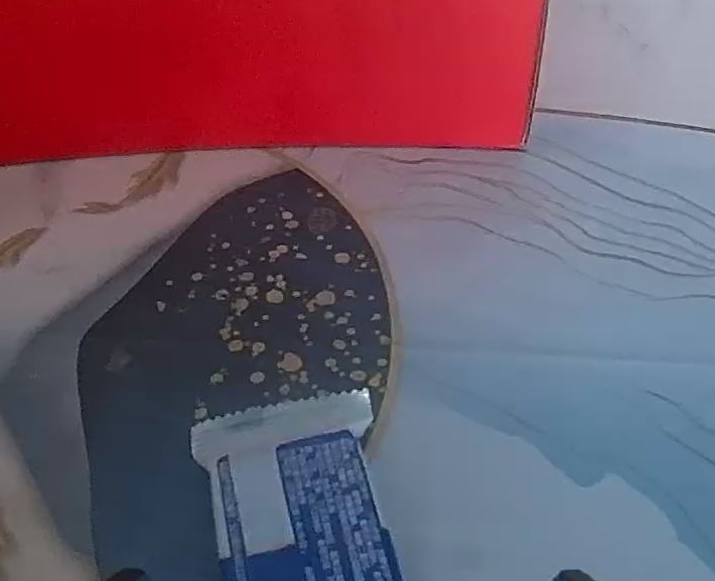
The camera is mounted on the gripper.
Input: Which one is less deep in the scene, point [598, 561] or point [117, 212]?
Output: point [598, 561]
Input: From the camera's point of view, is point [571, 557] more than 24 centimeters away? Answer yes or no.
Output: no
Input: Taking depth into account, what's the distance between point [598, 561] and point [571, 557]? Answer in cm. Digits only.
Output: 0.8
Input: Q: distance between point [53, 486] and point [429, 313]? Answer in cm. Digits only.
Output: 12.9
Input: Depth-wise, point [429, 313] or point [382, 151]: which comes first?
Output: point [429, 313]
Input: what depth is point [207, 60] at
Answer in cm. Digits only.
Output: 27.6
Input: the camera and point [53, 486] less than 10 centimeters apart? Answer yes or no.
Output: no
